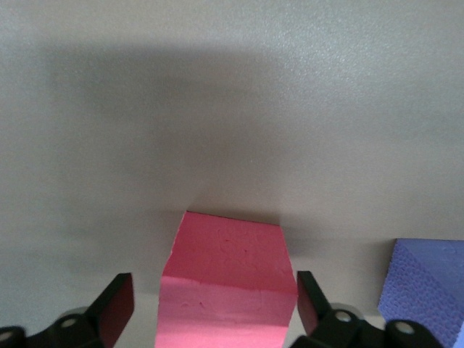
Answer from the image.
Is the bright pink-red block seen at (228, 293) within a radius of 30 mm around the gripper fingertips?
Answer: no
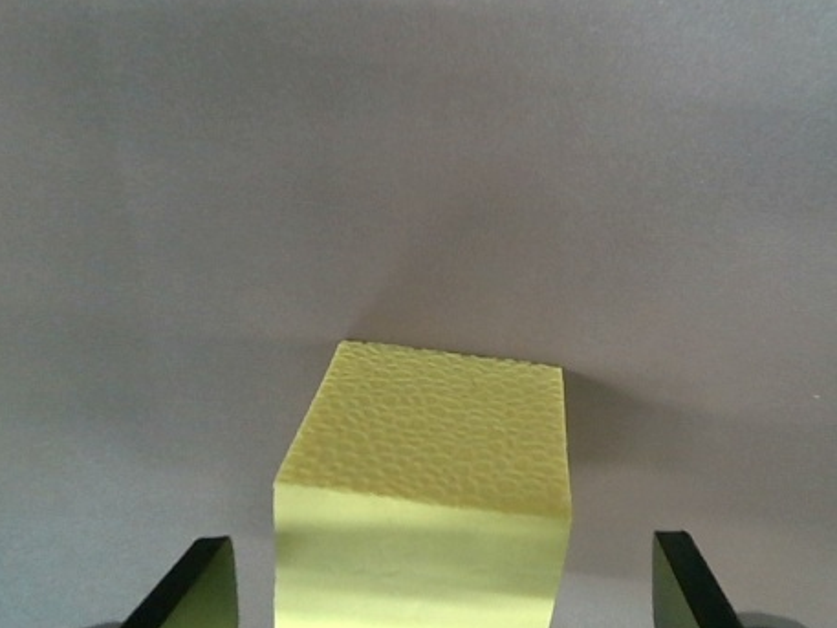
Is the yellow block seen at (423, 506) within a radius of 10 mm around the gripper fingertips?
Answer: no
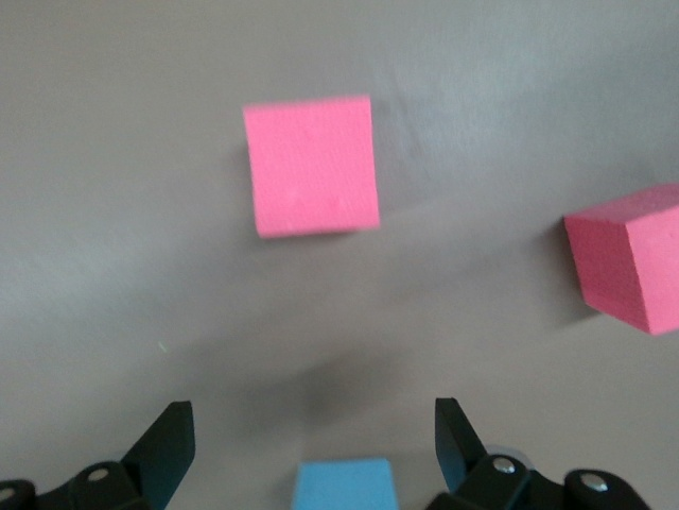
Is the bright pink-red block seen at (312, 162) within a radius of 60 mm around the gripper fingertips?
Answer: no
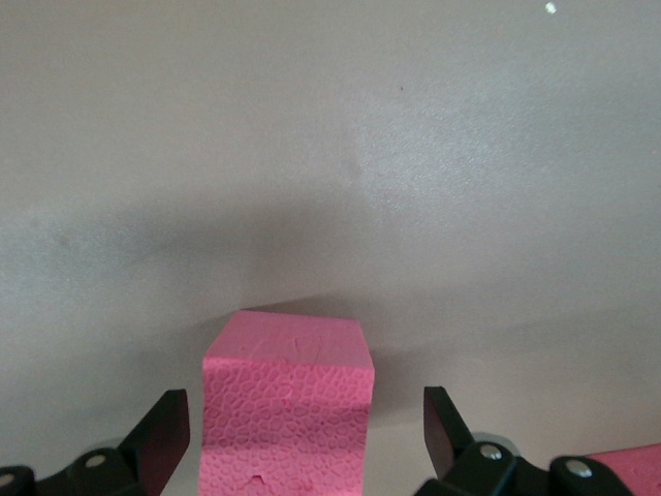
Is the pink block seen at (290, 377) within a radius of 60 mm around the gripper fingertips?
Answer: yes
